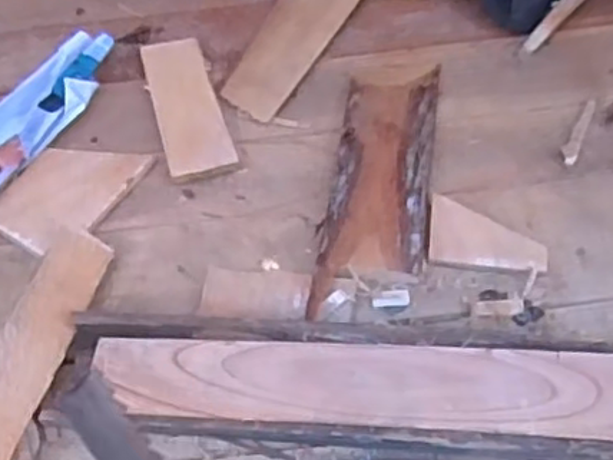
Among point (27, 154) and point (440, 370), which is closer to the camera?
point (440, 370)

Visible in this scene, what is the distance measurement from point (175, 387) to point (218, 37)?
1.361ft

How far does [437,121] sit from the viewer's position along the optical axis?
82.5 cm

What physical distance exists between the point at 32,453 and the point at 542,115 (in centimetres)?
55.1

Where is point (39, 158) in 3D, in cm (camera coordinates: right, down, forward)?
(-24.9, -6.6, 77.6)

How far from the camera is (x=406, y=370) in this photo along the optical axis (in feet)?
1.98

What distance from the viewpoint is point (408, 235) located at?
0.72m

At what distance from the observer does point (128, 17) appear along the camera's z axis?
91.5cm

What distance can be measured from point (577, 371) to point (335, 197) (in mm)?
256

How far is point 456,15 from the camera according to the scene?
0.90m

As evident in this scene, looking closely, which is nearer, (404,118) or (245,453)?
(245,453)

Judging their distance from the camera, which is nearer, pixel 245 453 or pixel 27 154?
pixel 245 453

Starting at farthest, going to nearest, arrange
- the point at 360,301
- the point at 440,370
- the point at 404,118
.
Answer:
the point at 404,118 → the point at 360,301 → the point at 440,370

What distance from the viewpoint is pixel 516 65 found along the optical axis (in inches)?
34.06

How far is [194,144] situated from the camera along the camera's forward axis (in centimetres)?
77.8

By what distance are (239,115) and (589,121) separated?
1.071ft

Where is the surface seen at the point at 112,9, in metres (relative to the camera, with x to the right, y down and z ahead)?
(-0.212, -0.238, 0.923)

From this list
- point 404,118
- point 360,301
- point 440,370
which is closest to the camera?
point 440,370

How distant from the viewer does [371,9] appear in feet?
2.97

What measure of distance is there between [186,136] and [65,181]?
0.12 metres

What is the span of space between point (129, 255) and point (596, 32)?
0.51 metres

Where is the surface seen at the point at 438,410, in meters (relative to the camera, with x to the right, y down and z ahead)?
(0.091, 0.126, 0.592)

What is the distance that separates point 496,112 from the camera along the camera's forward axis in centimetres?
83.5
